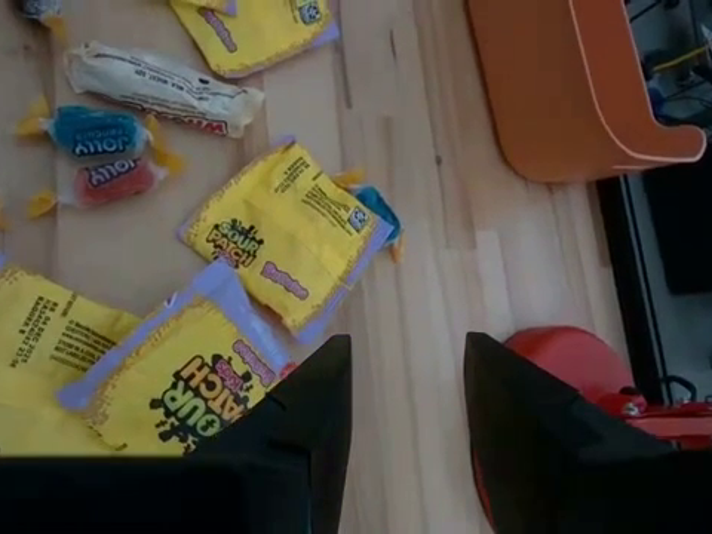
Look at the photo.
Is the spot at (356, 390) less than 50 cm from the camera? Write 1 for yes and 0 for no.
1
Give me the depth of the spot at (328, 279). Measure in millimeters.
233 mm
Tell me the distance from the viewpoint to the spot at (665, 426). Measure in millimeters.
250 mm
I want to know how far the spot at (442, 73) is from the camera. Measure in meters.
0.325 m
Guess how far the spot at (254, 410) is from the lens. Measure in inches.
2.7 in
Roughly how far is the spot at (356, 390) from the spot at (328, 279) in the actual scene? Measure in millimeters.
59 mm
